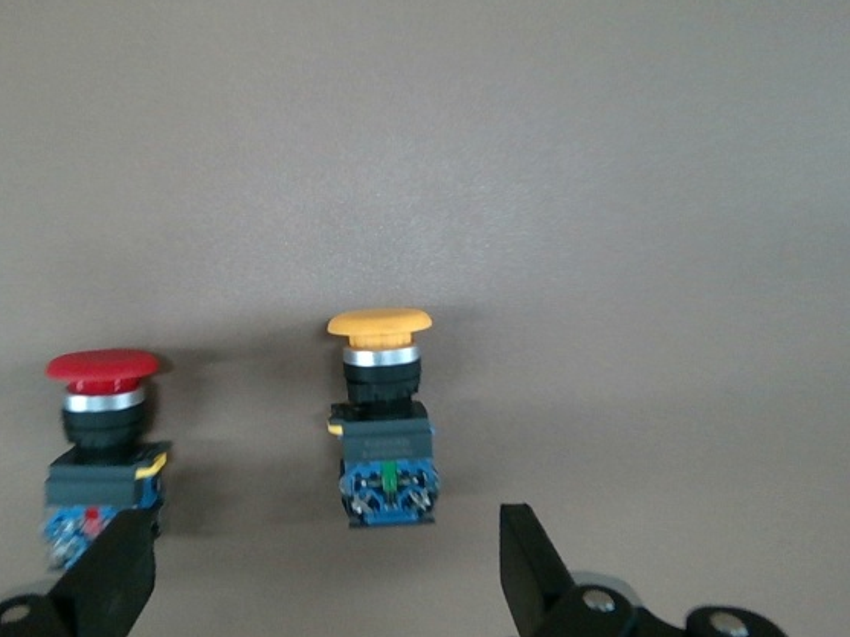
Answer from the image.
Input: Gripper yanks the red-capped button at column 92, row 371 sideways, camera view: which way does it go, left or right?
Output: right
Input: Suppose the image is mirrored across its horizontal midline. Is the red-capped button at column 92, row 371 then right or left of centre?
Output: left
